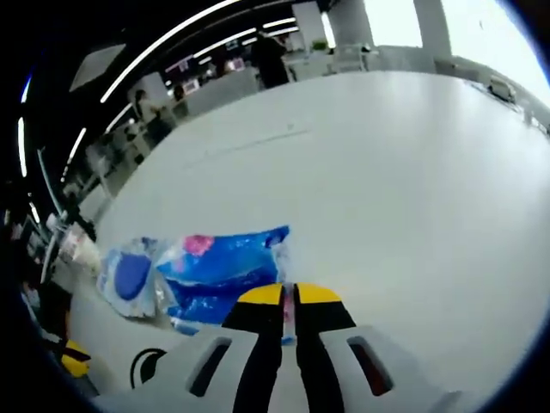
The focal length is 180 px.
Operator: Under 0.23 meters from the camera, the small blue packet at column 225, row 274?
Robot: Yes.
Operator: Under 4.5 meters from the camera, the surface at column 221, row 65?
Robot: Yes.
Operator: Under 0.035 meters from the camera, the surface at column 250, row 301?
Robot: No.
Operator: Under 0.1 meters from the camera, the surface at column 319, row 258?
Robot: No.
